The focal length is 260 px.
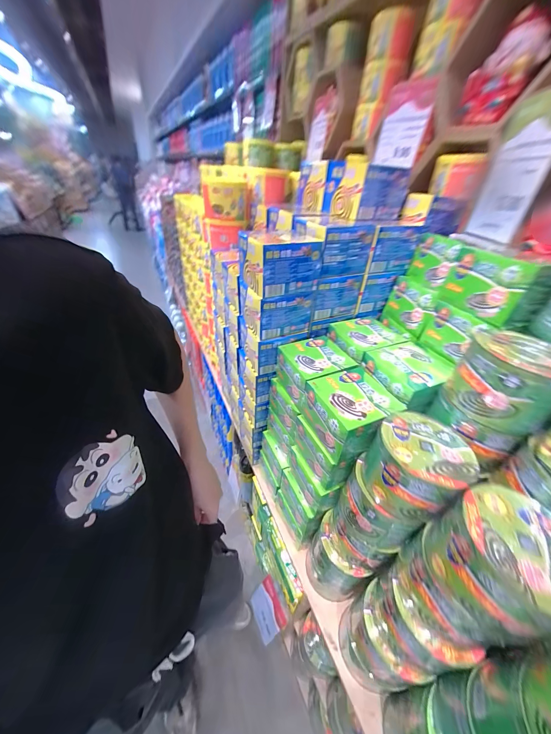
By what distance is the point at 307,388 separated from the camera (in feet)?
1.712

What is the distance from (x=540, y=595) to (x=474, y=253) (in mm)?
506

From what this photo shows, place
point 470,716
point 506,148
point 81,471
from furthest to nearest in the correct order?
1. point 506,148
2. point 470,716
3. point 81,471

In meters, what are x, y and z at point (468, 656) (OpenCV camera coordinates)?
(0.275, 0.412, 0.364)

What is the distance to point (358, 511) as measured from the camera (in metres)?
0.447

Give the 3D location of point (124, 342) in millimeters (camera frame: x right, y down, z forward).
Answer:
(-206, -33, 349)

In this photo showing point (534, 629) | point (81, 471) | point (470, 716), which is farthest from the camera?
point (470, 716)

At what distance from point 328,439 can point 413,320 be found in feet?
1.247

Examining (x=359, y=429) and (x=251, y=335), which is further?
(x=251, y=335)

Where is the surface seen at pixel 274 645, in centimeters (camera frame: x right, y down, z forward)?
(-0.2, 119.1, 109.4)

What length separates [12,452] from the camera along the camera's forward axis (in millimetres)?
349

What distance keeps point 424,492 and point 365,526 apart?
0.481 feet

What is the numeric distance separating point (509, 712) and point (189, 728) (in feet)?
3.445

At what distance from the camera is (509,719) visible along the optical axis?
0.304m

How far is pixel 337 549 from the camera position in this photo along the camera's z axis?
543 mm

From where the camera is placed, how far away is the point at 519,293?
41.3 cm

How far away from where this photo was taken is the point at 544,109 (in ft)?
1.363

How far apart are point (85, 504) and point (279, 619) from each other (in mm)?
979

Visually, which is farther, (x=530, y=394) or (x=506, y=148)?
(x=506, y=148)

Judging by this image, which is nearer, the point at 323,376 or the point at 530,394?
the point at 530,394

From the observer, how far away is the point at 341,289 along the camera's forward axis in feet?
2.039

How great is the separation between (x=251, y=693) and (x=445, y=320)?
1503 mm

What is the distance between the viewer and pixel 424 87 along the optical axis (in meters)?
0.771
